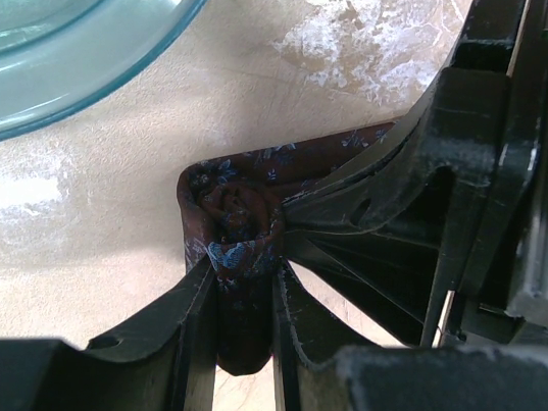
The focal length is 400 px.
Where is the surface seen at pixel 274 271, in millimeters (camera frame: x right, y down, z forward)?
(0, 20, 122)

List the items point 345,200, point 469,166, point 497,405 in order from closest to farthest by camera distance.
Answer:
point 497,405 < point 469,166 < point 345,200

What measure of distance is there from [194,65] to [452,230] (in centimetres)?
12.5

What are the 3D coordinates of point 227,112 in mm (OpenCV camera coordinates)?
(-21, -41, 174)

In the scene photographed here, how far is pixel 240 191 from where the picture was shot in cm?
15.8

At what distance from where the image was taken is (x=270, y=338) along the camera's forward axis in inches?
5.07

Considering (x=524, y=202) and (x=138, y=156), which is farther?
(x=138, y=156)

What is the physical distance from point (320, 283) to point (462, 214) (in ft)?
0.531

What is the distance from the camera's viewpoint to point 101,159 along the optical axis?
16.3 cm

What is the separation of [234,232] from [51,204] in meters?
0.084

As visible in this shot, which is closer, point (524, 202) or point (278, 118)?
point (524, 202)

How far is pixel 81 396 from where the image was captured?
1.65 inches

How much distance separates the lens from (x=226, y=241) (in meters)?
0.134

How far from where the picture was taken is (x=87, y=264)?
0.177 m

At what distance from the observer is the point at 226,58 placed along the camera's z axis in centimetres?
16.5

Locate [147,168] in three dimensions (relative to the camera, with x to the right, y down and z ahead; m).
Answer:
(-0.055, -0.016, 0.171)

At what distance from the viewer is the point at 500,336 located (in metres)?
0.091

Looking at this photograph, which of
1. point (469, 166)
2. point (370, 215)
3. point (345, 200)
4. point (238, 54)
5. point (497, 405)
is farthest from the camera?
point (238, 54)

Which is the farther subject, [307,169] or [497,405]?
[307,169]

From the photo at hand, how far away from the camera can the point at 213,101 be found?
17.0 cm

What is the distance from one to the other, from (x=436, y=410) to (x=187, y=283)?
0.294 ft

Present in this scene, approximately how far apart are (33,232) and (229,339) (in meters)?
0.100

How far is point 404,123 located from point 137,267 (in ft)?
0.446
